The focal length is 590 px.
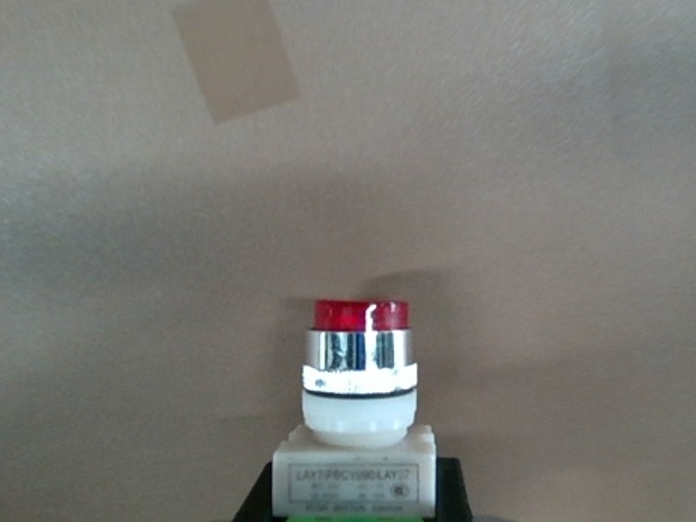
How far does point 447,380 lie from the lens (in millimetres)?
167

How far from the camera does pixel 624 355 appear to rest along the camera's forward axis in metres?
0.16

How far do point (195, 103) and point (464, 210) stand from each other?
0.07m

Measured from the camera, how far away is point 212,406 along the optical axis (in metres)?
0.17

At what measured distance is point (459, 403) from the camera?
0.551 feet

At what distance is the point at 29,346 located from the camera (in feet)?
0.55

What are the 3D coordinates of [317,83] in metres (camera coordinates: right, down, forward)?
(-0.007, -0.045, 0.150)

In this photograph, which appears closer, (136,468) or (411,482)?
(411,482)

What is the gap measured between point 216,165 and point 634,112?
0.363 ft

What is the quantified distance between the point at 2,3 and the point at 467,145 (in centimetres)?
11.9

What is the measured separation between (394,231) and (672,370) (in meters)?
0.09

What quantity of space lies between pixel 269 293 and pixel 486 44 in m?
0.09

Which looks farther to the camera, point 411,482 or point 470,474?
point 470,474

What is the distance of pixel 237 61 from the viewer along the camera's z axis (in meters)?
0.15

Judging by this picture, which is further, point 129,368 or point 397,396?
point 129,368

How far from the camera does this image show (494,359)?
16.5cm

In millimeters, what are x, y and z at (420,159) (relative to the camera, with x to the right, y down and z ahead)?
(19, -27, 153)

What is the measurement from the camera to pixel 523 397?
0.17 meters

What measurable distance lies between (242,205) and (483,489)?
11.0 cm

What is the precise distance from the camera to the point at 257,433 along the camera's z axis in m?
0.17

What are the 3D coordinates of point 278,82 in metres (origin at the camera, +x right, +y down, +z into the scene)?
(-0.017, -0.045, 0.151)
